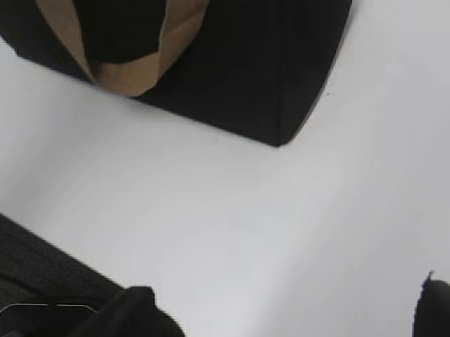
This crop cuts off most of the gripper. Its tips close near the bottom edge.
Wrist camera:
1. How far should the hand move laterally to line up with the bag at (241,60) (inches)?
left: 1.0
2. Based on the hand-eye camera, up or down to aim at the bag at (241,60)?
up
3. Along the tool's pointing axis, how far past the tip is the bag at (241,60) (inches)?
9.0
